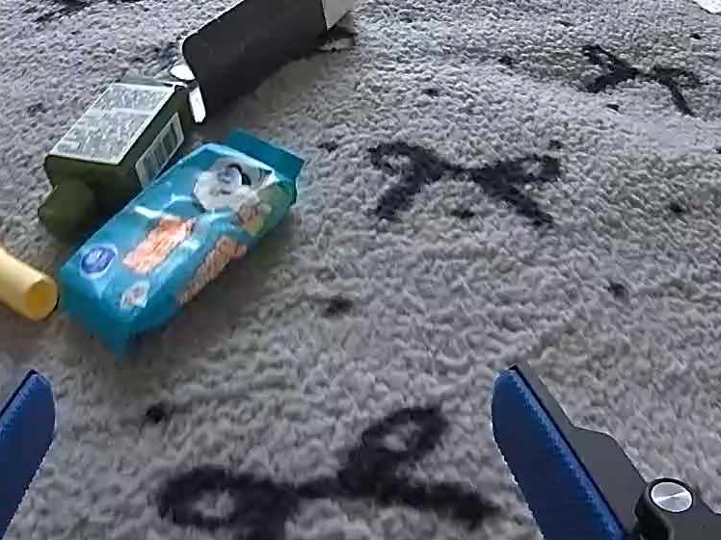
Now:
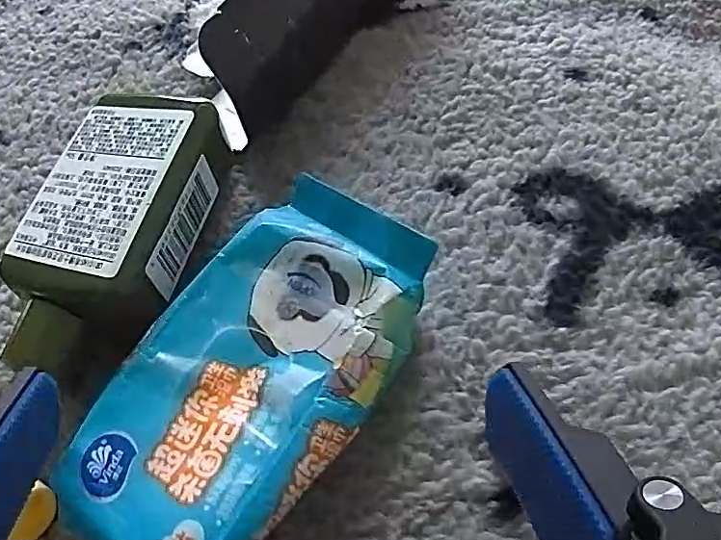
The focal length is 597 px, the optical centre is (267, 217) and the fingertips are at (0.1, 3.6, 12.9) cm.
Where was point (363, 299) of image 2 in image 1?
[257, 184]
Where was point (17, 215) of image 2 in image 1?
[50, 151]
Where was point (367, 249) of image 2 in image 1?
[265, 163]
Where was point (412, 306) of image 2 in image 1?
[286, 194]
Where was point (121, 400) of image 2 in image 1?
[111, 230]
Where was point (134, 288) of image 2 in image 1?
[127, 174]
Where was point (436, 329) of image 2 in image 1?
[303, 215]
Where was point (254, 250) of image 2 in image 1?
[199, 162]
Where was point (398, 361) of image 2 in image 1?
[274, 219]
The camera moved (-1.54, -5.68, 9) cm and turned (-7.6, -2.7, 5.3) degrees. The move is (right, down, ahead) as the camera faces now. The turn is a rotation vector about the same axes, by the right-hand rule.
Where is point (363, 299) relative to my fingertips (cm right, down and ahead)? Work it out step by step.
Match in image 1: (257, 184)
Lens distortion: small
With the camera's turn undone = (257, 184) rotated by (7.6, 2.7, -5.3) degrees = (278, 103)
Parallax in y = 103 − 299 = -196 px
Pixels from centre = 103 − 217 = -114 px
Depth = (focal length × move down − pixels from centre × move ahead) / parallax = (597 × (-5.68) − (-114) × 9) / (-196) = (-3390.96 − (-1026)) / (-196) = -2364.96 / (-196) = 12.1 cm
Right of the camera = (x − centre x) × depth / focal length = (363 − 267) × 12.1 / 597 = 1.9 cm
Down from the camera = (y − centre y) × depth / focal length = (299 − 217) × 12.1 / 597 = 1.7 cm
Offset = (right, down, depth) − fingertips = (1.9, 1.7, 12.1) − (0.1, 3.6, 12.9) = (1.8, -1.9, -0.8) cm
If I closed now, would that point be between the fingertips? no
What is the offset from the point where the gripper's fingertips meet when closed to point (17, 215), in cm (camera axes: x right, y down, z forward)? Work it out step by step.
Match in image 1: (50, 151)
Lens distortion: significant, but it mostly cancels in the depth
With the camera's turn undone = (50, 151) rotated by (7.6, 2.7, -5.3) degrees = (68, 90)
Parallax in y = 90 − 215 = -125 px
Pixels from centre = 90 − 217 = -127 px
Depth = (focal length × move down − pixels from centre × move ahead) / parallax = (597 × (-5.68) − (-127) × 9) / (-125) = (-3390.96 − (-1143)) / (-125) = -2247.96 / (-125) = 18.0 cm
Right of the camera ≈ -8.0 cm
Down from the camera ≈ -0.1 cm
Offset = (right, down, depth) − fingertips = (-8.0, -0.1, 18.0) − (0.1, 3.6, 12.9) = (-8.1, -3.7, 5.1) cm
If I closed now, would that point be between the fingertips? no
